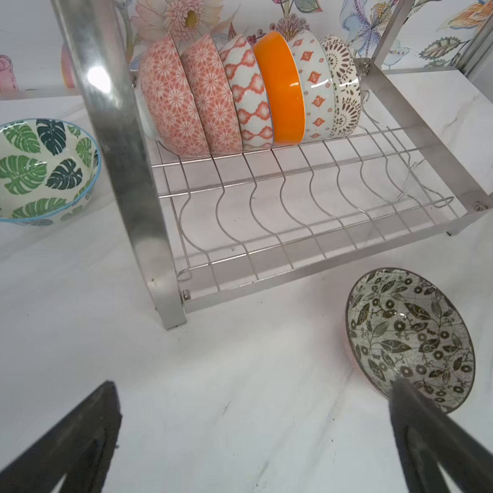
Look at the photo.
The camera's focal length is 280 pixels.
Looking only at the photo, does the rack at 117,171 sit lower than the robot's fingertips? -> no
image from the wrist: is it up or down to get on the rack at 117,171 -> up
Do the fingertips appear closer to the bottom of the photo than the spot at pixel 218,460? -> no
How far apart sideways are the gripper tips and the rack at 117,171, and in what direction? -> 65 mm left
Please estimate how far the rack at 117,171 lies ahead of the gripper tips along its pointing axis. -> 67 mm
